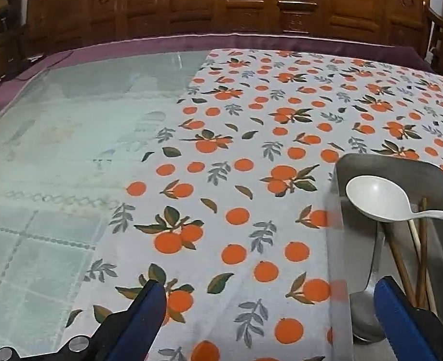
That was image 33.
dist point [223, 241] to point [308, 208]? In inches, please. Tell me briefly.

Looks like 3.5 inches.

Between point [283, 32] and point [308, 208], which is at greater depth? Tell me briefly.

That's point [283, 32].

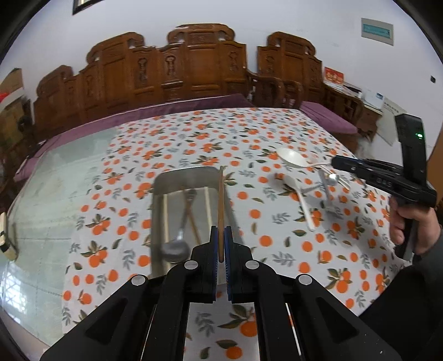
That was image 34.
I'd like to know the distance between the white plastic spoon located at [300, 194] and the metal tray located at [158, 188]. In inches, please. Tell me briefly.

Close to 11.2 inches.

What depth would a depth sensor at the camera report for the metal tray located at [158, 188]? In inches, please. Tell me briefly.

Approximately 11.6 inches.

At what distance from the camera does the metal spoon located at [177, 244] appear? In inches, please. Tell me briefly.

9.6 inches or so.

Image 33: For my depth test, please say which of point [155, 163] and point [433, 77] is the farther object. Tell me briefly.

Point [433, 77], I'd say.

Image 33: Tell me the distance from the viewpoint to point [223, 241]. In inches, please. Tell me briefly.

10.1 inches.

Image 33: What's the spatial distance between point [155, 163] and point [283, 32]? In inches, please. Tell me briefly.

41.4 inches

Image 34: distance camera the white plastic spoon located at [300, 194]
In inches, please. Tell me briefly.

Somewhere near 13.0 inches.

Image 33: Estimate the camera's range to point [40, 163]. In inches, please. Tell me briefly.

It's about 15.2 inches away.

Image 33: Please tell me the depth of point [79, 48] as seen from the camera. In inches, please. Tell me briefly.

Around 52.0 inches.

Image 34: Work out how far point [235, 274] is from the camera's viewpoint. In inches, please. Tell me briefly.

2.8 inches or so.

